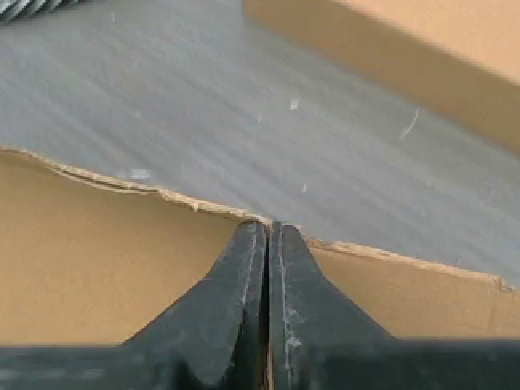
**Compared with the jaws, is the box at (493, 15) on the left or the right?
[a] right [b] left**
a

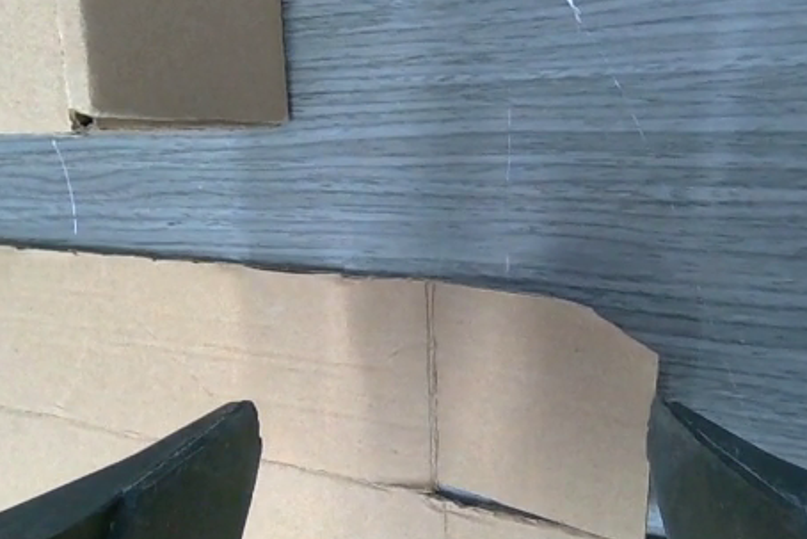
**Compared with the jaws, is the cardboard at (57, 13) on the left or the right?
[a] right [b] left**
b

